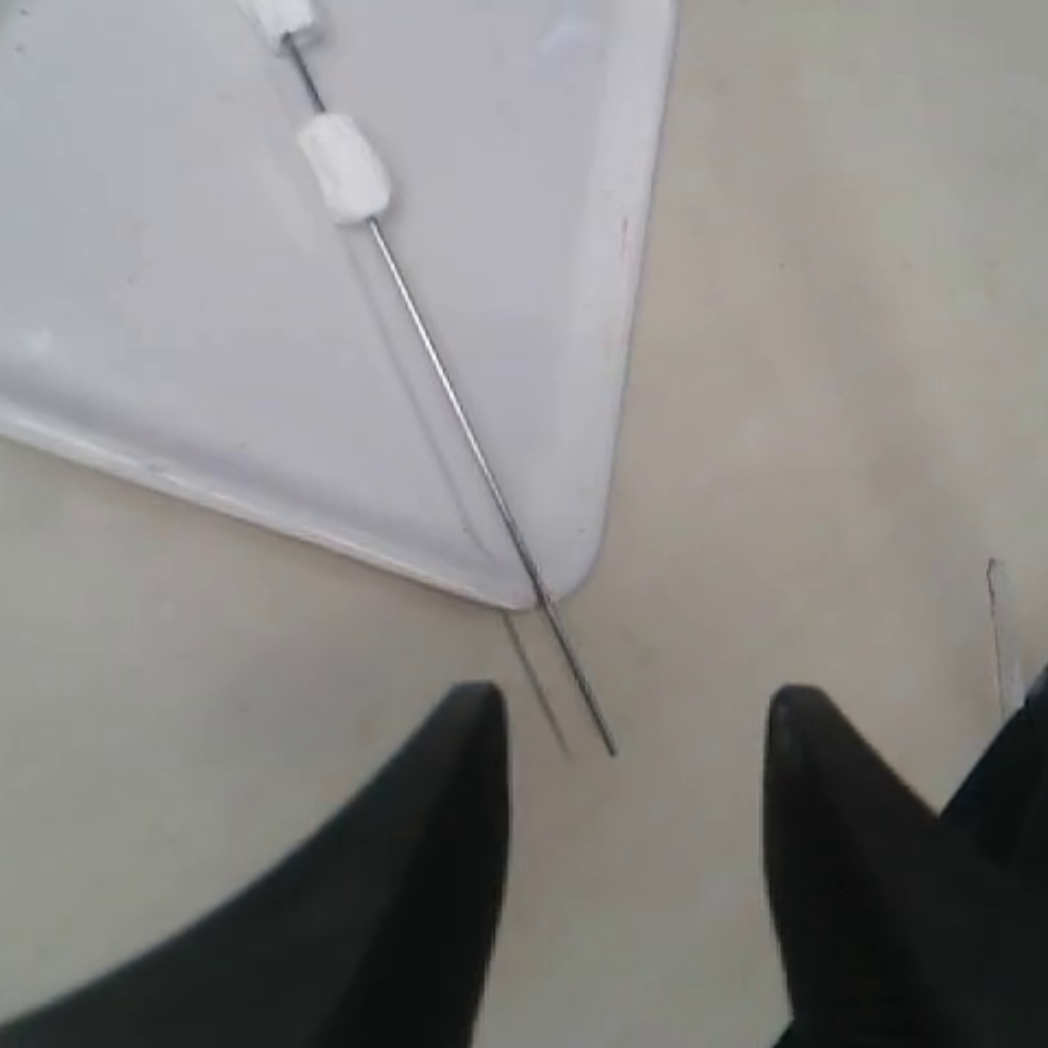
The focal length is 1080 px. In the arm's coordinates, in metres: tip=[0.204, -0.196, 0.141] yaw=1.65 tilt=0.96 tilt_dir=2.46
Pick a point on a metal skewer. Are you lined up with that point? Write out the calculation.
Metal skewer: pixel (290, 40)
Spot straight below the gripper: (131, 769)
Error right in the image ≈ 0.020 m
Error up in the image ≈ 0.185 m
Image right, in the arm's axes = (cos(yaw), sin(yaw)) = (cos(1.65), sin(1.65)) = (-0.079, 0.997)
Image up, in the arm's axes = (-sin(yaw), cos(yaw)) = (-0.997, -0.079)
Move = error right × image right + error up × image up = 0.020 × (-0.079, 0.997) + 0.185 × (-0.997, -0.079) = (-0.186, 0.005) m
Goal = tip + move = (0.204, -0.196) + (-0.186, 0.005) = (0.018, -0.191) m
Distance to move = √((-0.186)² + 0.005²) = 0.186 m
Lined up (within 0.02 m)? 0.186 ≥ 0.02, so no
